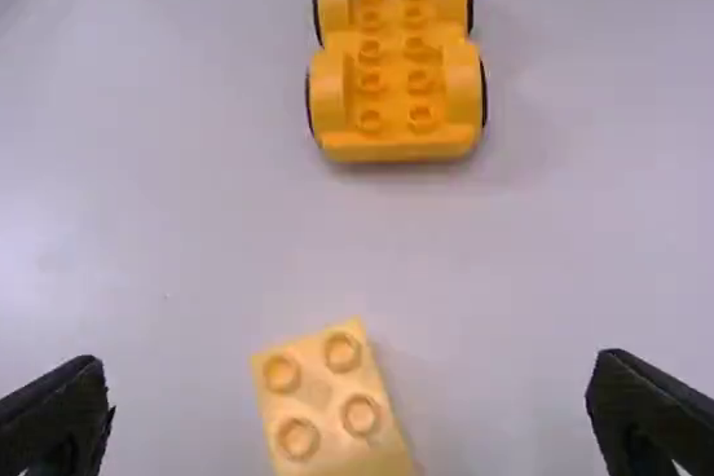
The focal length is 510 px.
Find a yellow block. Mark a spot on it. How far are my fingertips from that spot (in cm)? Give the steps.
Where the fingertips would meet: at (350, 382), depth ≈ 9.5 cm
Yellow block: at (333, 432), depth ≈ 11.9 cm
Forward = object depth - fingertip depth = 11.9 - 9.5 = 2.4 cm
Right of the fingertips ≈ -0.4 cm
Down from the fingertips ≈ 2.1 cm
Distance = sqrt(forward^2 + right^2 + down^2) = sqrt(2.4^2 + (-0.4)^2 + 2.1^2) = 3.2 cm
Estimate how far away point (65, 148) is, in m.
0.211
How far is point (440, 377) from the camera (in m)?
0.144
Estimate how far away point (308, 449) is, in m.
0.118
